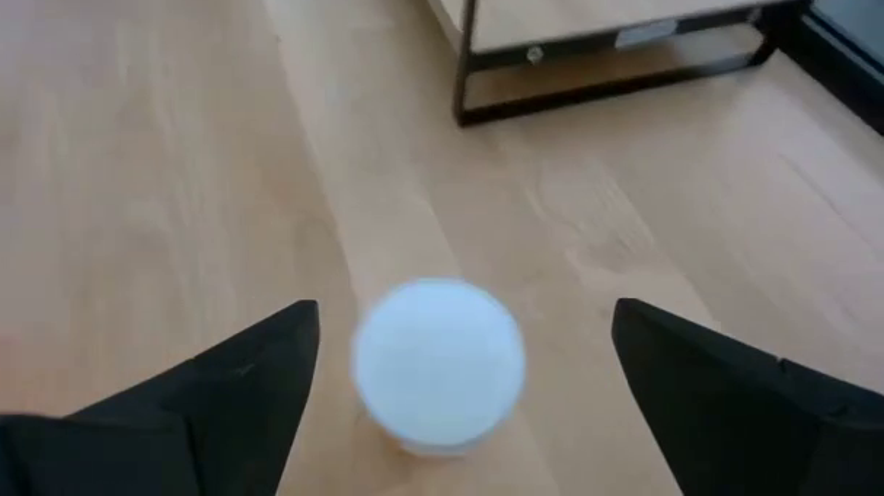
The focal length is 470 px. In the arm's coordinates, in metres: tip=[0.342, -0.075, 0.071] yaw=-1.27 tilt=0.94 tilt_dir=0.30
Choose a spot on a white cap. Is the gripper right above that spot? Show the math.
White cap: at (437, 362)
Where the gripper would land: (460, 342)
Gap right in the image ~ -0.006 m
Gap up in the image ~ -0.006 m
Image right, in the arm's axes = (cos(yaw), sin(yaw)) = (cos(-1.27), sin(-1.27)) = (0.296, -0.955)
Image up, in the arm's axes = (-sin(yaw), cos(yaw)) = (0.955, 0.296)
Move = gap right * image right + gap up * image up = -0.006 * (0.296, -0.955) + (-0.006) * (0.955, 0.296) = (-0.008, 0.004) m
Goal = tip + move = (0.342, -0.075) + (-0.008, 0.004) = (0.334, -0.071) m
Distance to move = sqrt((-0.008)**2 + 0.004**2) = 0.009 m
Lined up (within 0.02 m)? 0.009 < 0.02, so yes
